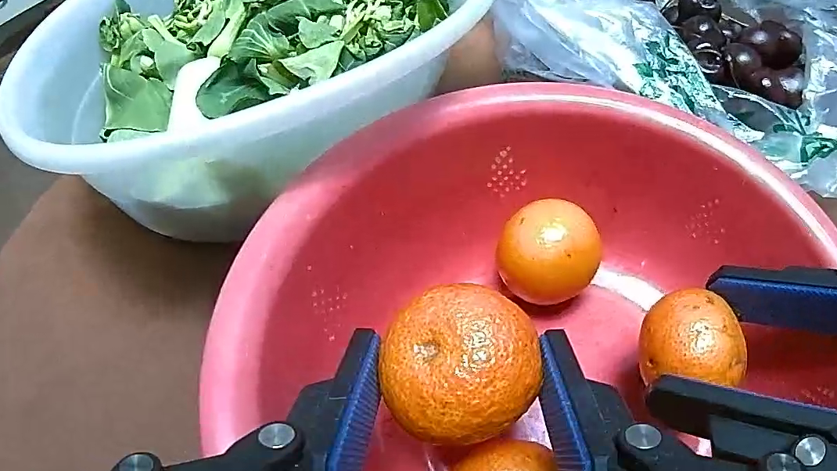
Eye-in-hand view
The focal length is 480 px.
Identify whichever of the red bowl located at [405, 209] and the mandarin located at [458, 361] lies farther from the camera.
The red bowl
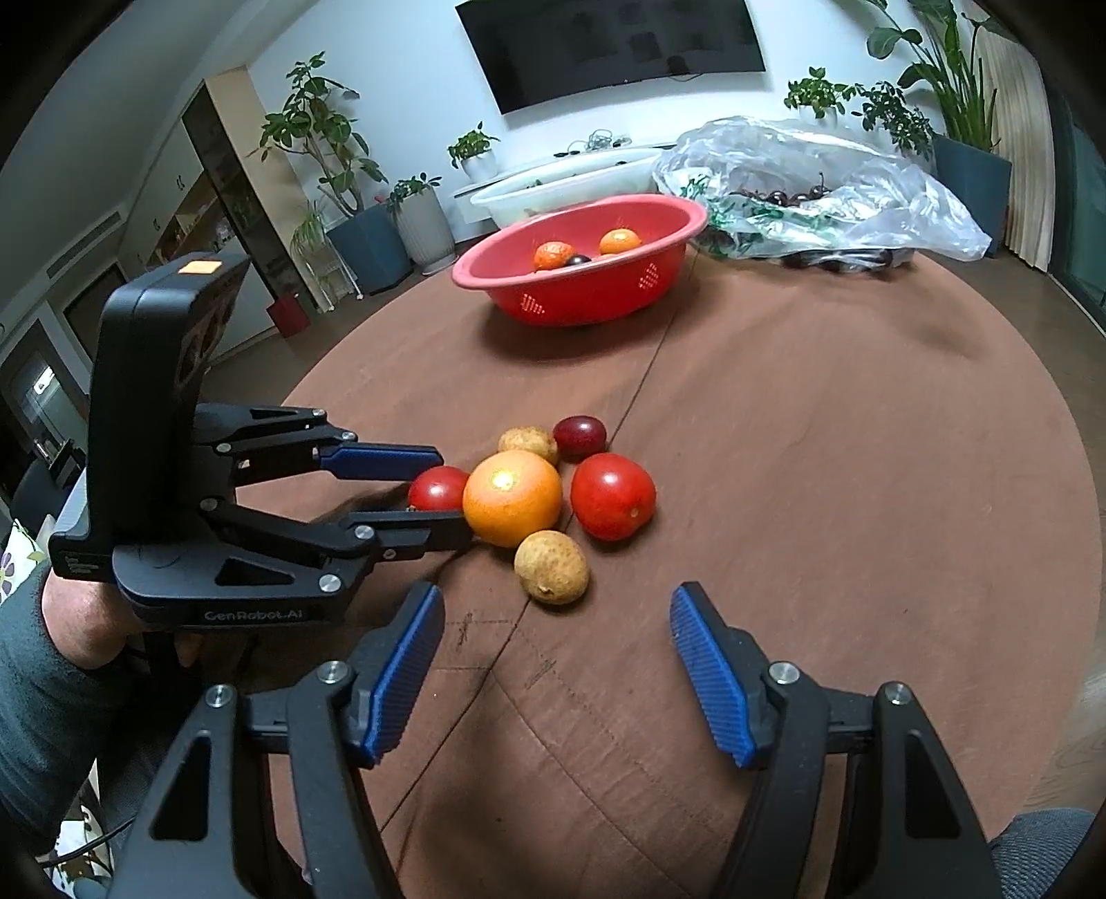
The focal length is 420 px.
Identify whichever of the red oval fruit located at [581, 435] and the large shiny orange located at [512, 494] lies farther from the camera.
The red oval fruit
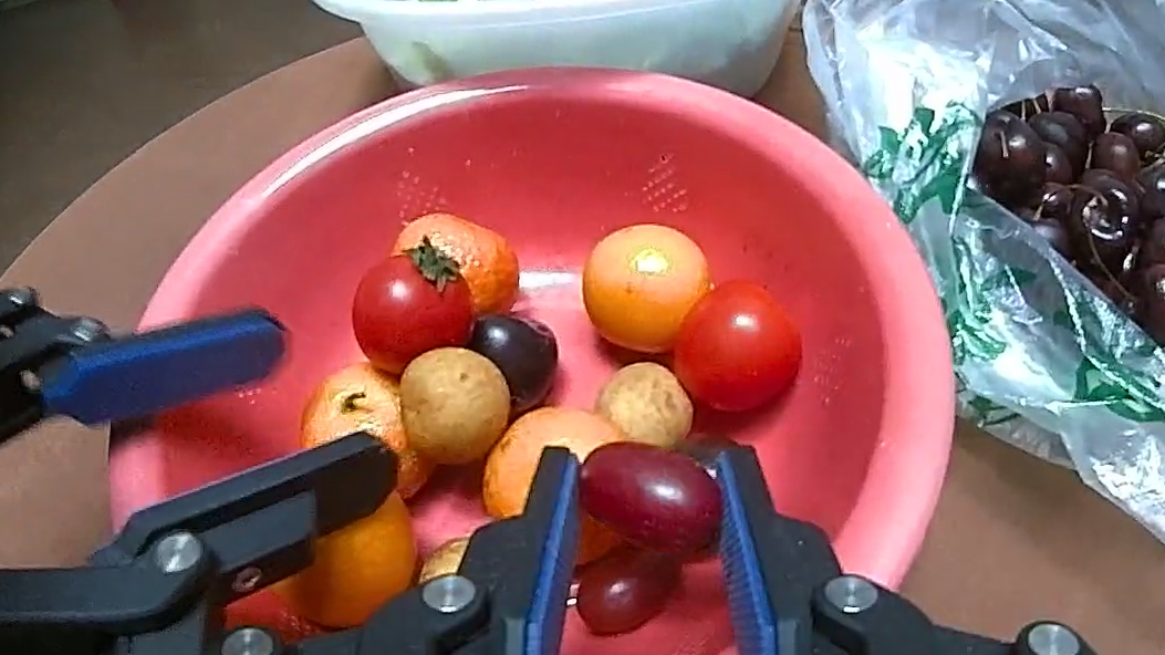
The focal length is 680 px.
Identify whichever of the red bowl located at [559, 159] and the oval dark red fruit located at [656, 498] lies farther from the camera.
The red bowl
